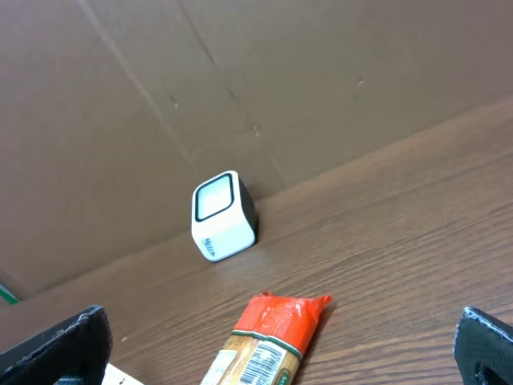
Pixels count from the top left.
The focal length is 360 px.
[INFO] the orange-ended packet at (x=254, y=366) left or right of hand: Left.
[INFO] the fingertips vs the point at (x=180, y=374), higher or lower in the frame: Higher.
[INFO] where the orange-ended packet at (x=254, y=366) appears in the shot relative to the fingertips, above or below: Below.
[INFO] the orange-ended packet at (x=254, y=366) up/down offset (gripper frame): Down: 7 inches.
